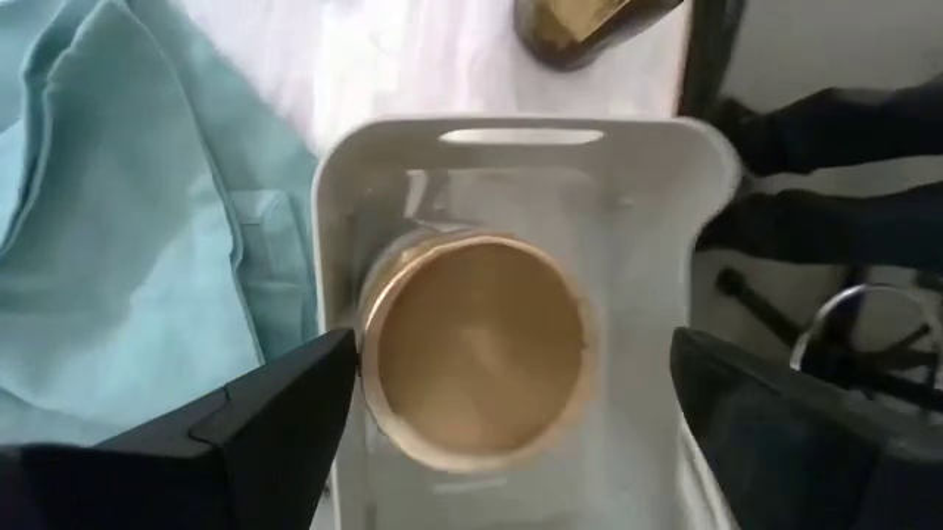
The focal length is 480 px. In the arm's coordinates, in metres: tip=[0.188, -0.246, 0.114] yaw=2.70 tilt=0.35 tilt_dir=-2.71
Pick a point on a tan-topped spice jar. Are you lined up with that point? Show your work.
Tan-topped spice jar: at (472, 346)
Spot straight below the gripper: (503, 340)
Error right in the image ≈ -0.008 m
Error up in the image ≈ -0.002 m
Image right, in the arm's axes = (cos(yaw), sin(yaw)) = (cos(2.70), sin(2.70)) = (-0.904, 0.427)
Image up, in the arm's axes = (-sin(yaw), cos(yaw)) = (-0.427, -0.904)
Move = error right × image right + error up × image up = -0.008 × (-0.904, 0.427) + (-0.002) × (-0.427, -0.904) = (0.008, -0.002) m
Target = tip + move = (0.188, -0.246) + (0.008, -0.002) = (0.196, -0.248) m
Distance to move = √(0.008² + (-0.002)²) = 0.008 m
Lined up (within 0.02 m)? 0.008 < 0.02, so yes
